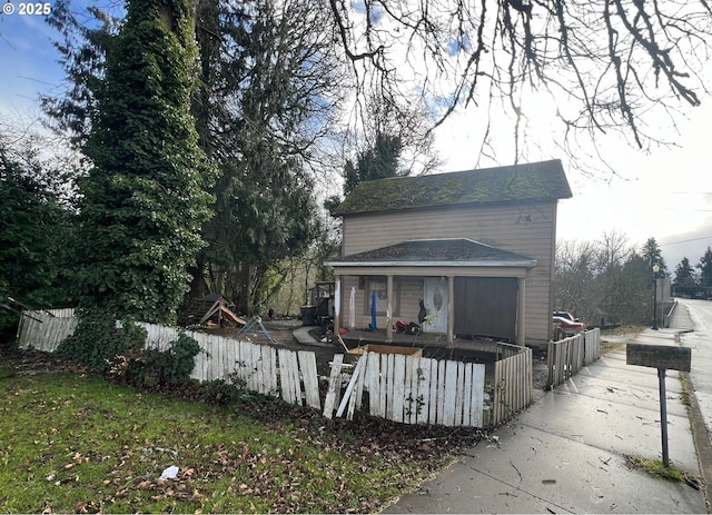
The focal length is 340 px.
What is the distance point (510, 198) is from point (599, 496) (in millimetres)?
10251

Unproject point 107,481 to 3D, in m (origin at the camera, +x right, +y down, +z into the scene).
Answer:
(-2.61, 2.35, 3.62)

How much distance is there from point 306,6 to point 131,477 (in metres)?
6.25

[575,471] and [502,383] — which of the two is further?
[502,383]

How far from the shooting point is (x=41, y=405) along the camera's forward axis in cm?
576

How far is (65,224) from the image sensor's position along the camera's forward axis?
10977 mm

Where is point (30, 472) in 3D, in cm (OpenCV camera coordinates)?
(-354, 233, 375)

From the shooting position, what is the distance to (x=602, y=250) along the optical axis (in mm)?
33844

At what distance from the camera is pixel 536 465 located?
436 centimetres

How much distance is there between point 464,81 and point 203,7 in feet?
43.6

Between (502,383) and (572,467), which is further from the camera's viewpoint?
(502,383)

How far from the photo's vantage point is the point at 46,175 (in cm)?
1245

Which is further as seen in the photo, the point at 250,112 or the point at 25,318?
the point at 250,112

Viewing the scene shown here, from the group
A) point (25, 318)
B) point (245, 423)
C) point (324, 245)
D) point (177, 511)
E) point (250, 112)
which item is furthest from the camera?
point (324, 245)

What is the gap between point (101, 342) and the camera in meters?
8.34

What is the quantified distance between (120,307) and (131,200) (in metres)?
2.72

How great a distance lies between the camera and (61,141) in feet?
45.5

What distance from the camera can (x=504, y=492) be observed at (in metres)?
3.75

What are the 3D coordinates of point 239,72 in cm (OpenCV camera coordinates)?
(-508, -806, 1505)

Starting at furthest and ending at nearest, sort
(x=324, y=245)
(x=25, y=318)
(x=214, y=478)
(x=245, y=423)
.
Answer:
(x=324, y=245)
(x=25, y=318)
(x=245, y=423)
(x=214, y=478)

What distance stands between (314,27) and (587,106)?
3.63 m

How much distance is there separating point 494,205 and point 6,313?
1628cm

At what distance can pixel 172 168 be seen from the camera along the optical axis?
30.9 feet
